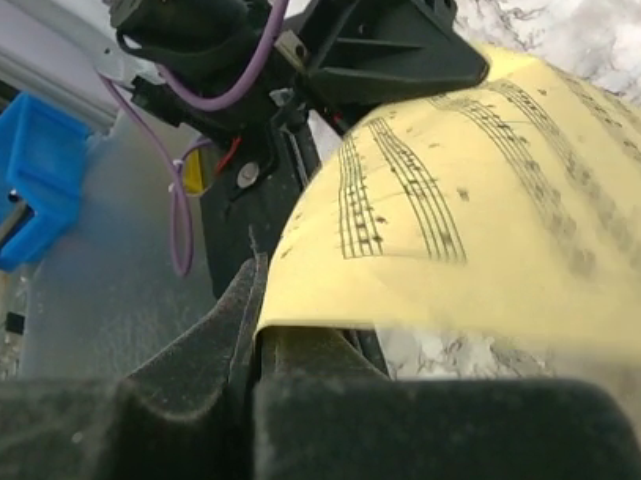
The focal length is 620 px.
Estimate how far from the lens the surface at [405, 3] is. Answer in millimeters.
291 mm

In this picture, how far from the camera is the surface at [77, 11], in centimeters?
36.8 cm

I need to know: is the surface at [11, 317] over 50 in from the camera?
No

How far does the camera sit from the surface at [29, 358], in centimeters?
81.9 cm

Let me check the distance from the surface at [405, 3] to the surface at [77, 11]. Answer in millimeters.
209 mm

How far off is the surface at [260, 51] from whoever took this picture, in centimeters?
32.6 cm

